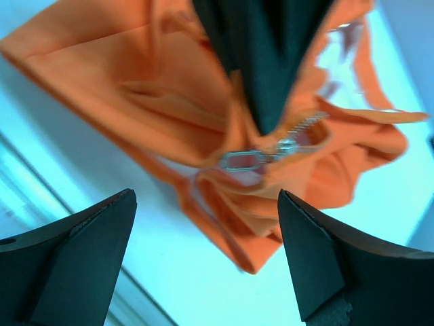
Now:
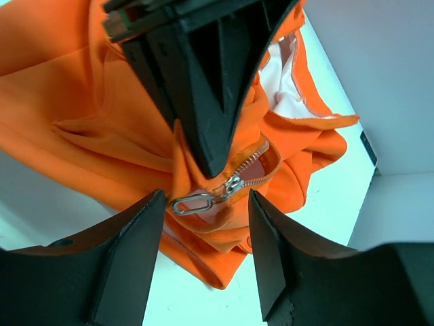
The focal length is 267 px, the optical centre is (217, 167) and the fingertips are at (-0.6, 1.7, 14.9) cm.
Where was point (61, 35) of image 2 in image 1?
[129, 11]
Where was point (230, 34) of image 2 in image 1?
out of view
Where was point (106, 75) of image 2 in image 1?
[167, 45]
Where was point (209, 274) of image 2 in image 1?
[241, 257]
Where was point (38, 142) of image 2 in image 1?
[105, 99]
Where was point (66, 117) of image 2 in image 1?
[130, 79]
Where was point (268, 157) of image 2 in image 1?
[319, 134]
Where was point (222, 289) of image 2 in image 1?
[253, 274]
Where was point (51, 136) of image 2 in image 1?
[116, 94]
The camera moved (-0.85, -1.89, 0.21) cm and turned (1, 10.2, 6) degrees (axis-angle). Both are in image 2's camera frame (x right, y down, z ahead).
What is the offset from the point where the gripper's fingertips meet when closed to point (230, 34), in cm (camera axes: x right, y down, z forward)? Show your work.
Match in image 1: out of view, so can't triangulate
Estimated depth ≈ 13.0 cm
Right of the camera = (x − centre x) × depth ÷ focal length = (230 − 217) × 13.0 ÷ 267 = 0.6 cm
Down from the camera = (y − centre y) × depth ÷ focal length = (34 − 167) × 13.0 ÷ 267 = -6.5 cm
Offset = (right, down, depth) − fingertips = (0.6, -6.5, 13.0) − (-0.6, 1.7, 14.9) = (1.2, -8.2, -1.9) cm
Between the fingers? no
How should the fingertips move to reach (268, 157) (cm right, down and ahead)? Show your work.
Match in image 1: (319, 134)
Lens distortion: small
Corrected for the turn = (319, 134) rotated by (-1, -10.2, -6) degrees = (264, 133)
Disparity in y = 133 − 157 = -24 px
Pixels from centre = 133 − 167 = -34 px
Depth = (focal length × move down − pixels from centre × move ahead) ÷ disparity = (267 × (-1.89) − (-34) × 0.21) ÷ (-24) = (-504.63 − (-7.14)) ÷ (-24) = -497.49 ÷ (-24) = 20.7 cm
Right of the camera = (x − centre x) × depth ÷ focal length = (268 − 217) × 20.7 ÷ 267 = 4.0 cm
Down from the camera = (y − centre y) × depth ÷ focal length = (157 − 167) × 20.7 ÷ 267 = -0.8 cm
Offset = (right, down, depth) − fingertips = (4.0, -0.8, 20.7) − (-0.6, 1.7, 14.9) = (4.6, -2.5, 5.8) cm
Between the fingers? no
